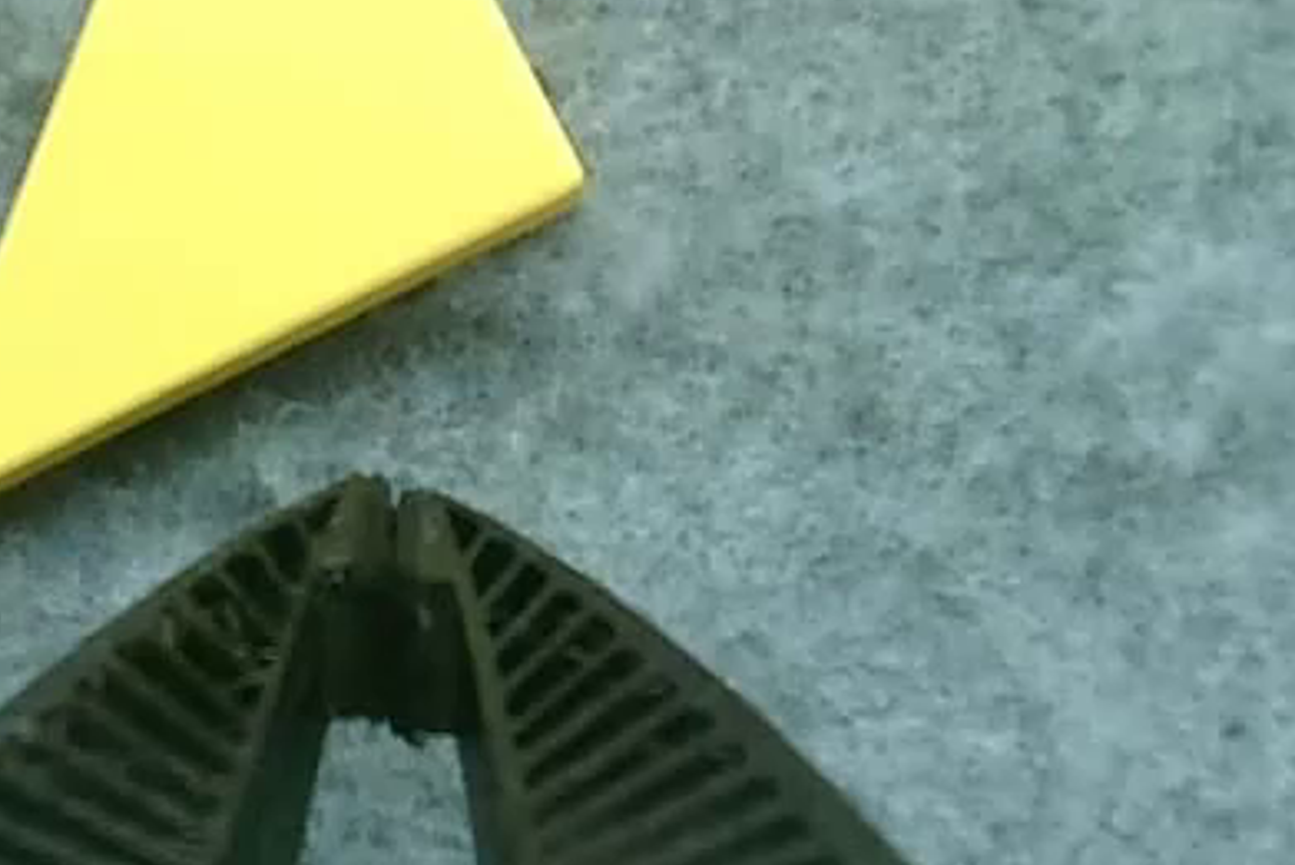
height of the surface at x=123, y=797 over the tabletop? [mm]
51 millimetres.
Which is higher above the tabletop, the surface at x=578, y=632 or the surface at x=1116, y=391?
The surface at x=578, y=632.
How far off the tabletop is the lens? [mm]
143 millimetres.
